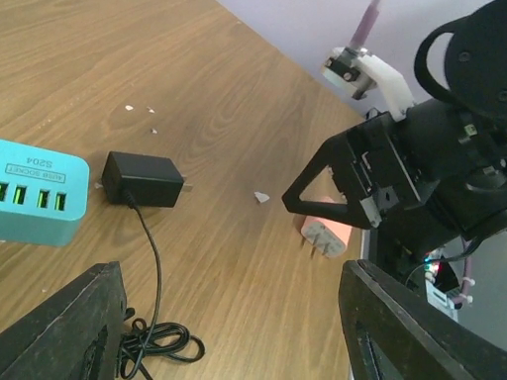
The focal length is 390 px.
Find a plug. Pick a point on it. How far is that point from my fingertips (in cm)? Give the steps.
Where the fingertips would meet: pixel (231, 285), depth: about 9.5 cm
Plug: pixel (149, 179), depth: about 26.8 cm
Forward = object depth - fingertip depth = 26.8 - 9.5 = 17.3 cm
Right of the fingertips: about -5.5 cm
Down from the fingertips: about -1.1 cm
Total distance = sqrt(forward^2 + right^2 + down^2) = sqrt(17.3^2 + (-5.5)^2 + (-1.1)^2) = 18.2 cm
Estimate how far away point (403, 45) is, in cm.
61.9
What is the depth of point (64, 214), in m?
0.22
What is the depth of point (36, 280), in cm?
22.0
